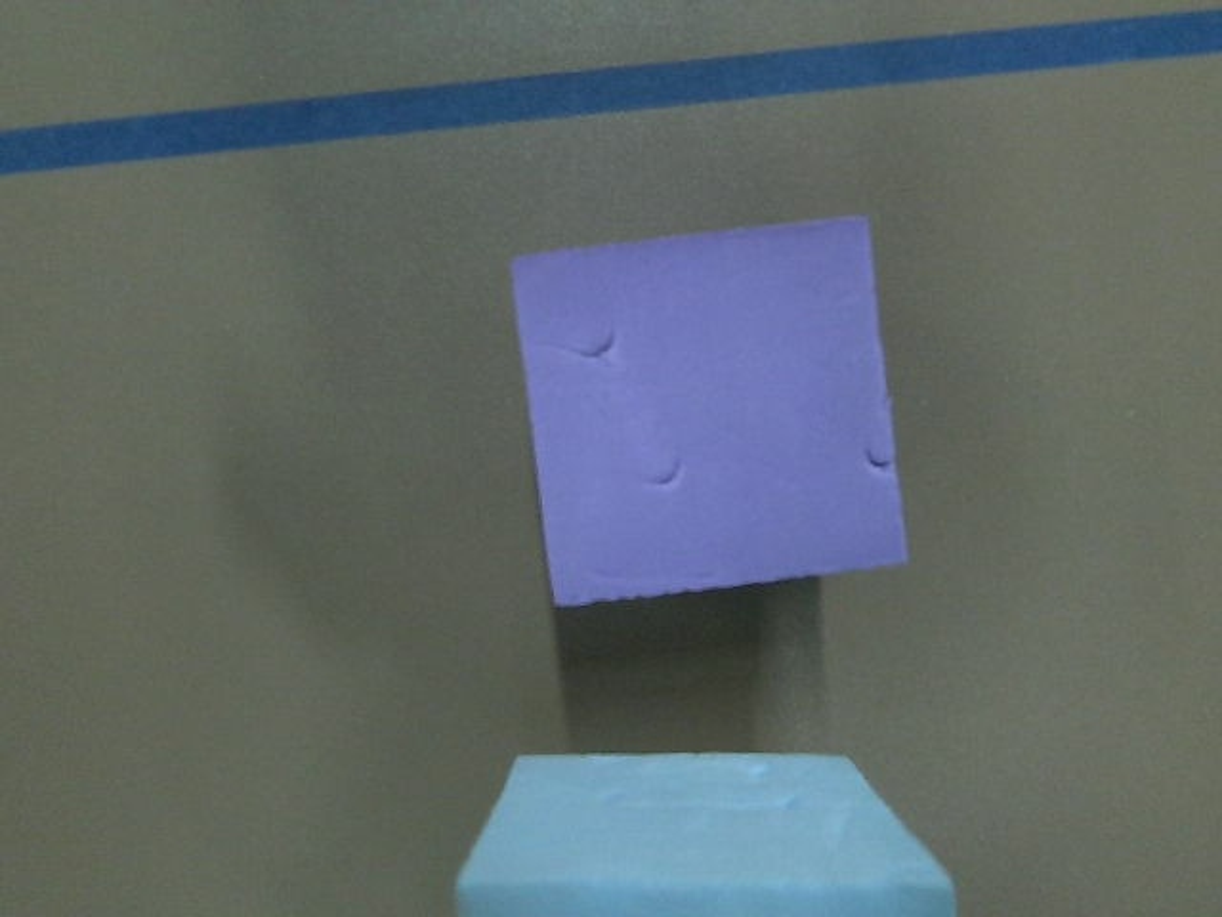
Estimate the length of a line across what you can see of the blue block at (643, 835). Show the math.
Actual span: about 5.7 cm
Edges: (482, 835), (911, 835)
Apparent span = 911 - 482 = 429 px
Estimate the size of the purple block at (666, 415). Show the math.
Actual span: about 6.0 cm
Edges: (533, 432), (884, 389)
Apparent span = sqrt((884 - 533)^2 + (432 - 389)^2) = 354 px
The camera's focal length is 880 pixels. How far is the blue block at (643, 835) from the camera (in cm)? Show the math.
Distance from the camera = focal length * actual span / apparent span = 880 * 5.7 / 429 = 11.7 cm
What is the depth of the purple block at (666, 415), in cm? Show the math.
Distance from the camera = focal length * actual span / apparent span = 880 * 6.0 / 354 = 14.9 cm
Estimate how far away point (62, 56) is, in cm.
20.3
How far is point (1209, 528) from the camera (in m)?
0.212
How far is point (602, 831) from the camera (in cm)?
11.8
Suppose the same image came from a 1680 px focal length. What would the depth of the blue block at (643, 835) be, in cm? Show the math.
Distance from the camera = focal length * actual span / apparent span = 1680 * 5.7 / 429 = 22.3 cm
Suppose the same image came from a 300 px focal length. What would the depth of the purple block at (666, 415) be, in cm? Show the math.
Distance from the camera = focal length * actual span / apparent span = 300 * 6.0 / 354 = 5.1 cm
